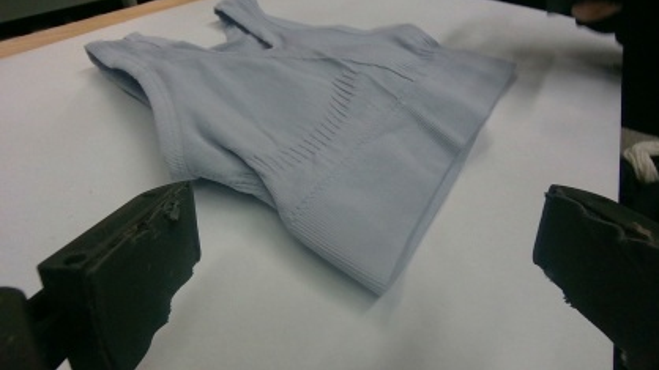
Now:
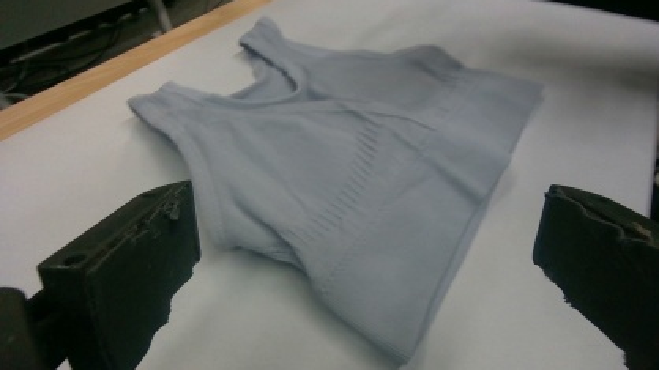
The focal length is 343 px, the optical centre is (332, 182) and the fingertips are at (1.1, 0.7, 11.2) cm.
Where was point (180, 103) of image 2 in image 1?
[145, 46]
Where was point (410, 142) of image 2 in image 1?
[389, 90]
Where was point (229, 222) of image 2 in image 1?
[189, 147]
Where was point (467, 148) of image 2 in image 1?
[445, 103]
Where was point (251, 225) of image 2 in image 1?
[214, 152]
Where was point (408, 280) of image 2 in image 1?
[384, 215]
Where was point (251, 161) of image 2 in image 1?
[219, 95]
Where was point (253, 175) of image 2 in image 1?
[220, 107]
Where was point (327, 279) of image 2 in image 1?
[296, 207]
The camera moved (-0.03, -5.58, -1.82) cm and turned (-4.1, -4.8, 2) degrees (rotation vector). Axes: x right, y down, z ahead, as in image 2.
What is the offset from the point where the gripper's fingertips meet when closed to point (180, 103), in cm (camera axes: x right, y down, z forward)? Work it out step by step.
In image 1: (145, 46)
Lens distortion: small
Without the rotation = (145, 46) rotated by (4.1, 4.8, -2) degrees = (171, 29)
Shift in y = 29 - 103 = -74 px
Pixels from centre = 29 - 182 = -153 px
Depth = (focal length * move down - pixels from centre * move ahead) / shift = (343 * (-5.58) - (-153) * (-1.82)) / (-74) = (-1913.94 - 278.46) / (-74) = -2192.4 / (-74) = 29.6 cm
Right of the camera = (x - centre x) * depth / focal length = (180 - 332) * 29.6 / 343 = -13.1 cm
Down from the camera = (y - centre y) * depth / focal length = (103 - 182) * 29.6 / 343 = -6.8 cm
Offset = (right, down, depth) - fingertips = (-13.1, -6.8, 29.6) - (1.1, 0.7, 11.2) = (-14.2, -7.5, 18.4) cm
Would closing now pinch that exact spot? no
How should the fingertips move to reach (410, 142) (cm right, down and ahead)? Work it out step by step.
In image 1: (389, 90)
Lens distortion: small
Without the rotation = (389, 90) rotated by (4.1, 4.8, -2) degrees = (417, 59)
Shift in y = 59 - 142 = -83 px
Pixels from centre = 59 - 182 = -123 px
Depth = (focal length * move down - pixels from centre * move ahead) / shift = (343 * (-5.58) - (-123) * (-1.82)) / (-83) = (-1913.94 - 223.86) / (-83) = -2137.8 / (-83) = 25.8 cm
Right of the camera = (x - centre x) * depth / focal length = (410 - 332) * 25.8 / 343 = 5.9 cm
Down from the camera = (y - centre y) * depth / focal length = (142 - 182) * 25.8 / 343 = -3.0 cm
Offset = (right, down, depth) - fingertips = (5.9, -3.0, 25.8) - (1.1, 0.7, 11.2) = (4.8, -3.7, 14.6) cm
Would closing now pinch that exact spot? no
